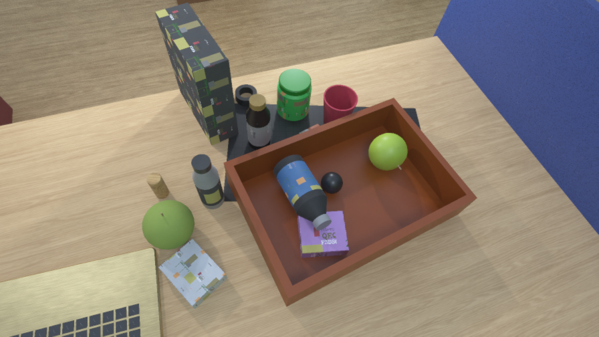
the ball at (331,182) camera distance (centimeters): 66
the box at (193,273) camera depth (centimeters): 57
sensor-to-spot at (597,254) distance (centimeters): 67
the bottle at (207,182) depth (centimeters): 57
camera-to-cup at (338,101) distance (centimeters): 76
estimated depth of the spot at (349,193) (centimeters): 69
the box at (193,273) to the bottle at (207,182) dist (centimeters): 15
